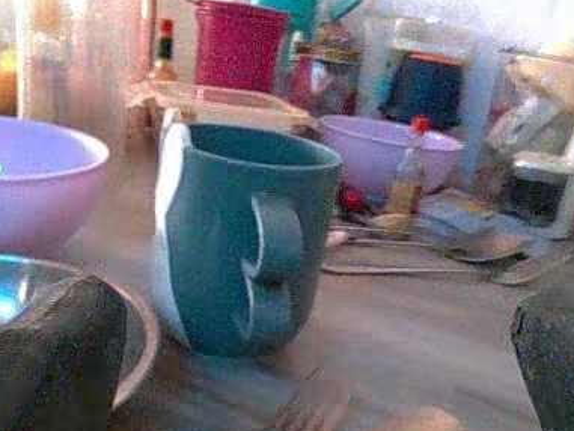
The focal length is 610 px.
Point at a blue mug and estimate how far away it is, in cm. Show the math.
Pixel: (243, 196)
Edges: (155, 232), (322, 253)
Apparent size = sqrt((322 - 155)^2 + (253 - 232)^2) = 168 px
True size: about 6.8 cm
Depth = focal length * true size / apparent size = 610 * 6.8 / 168 = 24.7 cm
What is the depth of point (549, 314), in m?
0.087
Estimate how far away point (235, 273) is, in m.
0.237
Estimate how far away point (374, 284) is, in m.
0.386
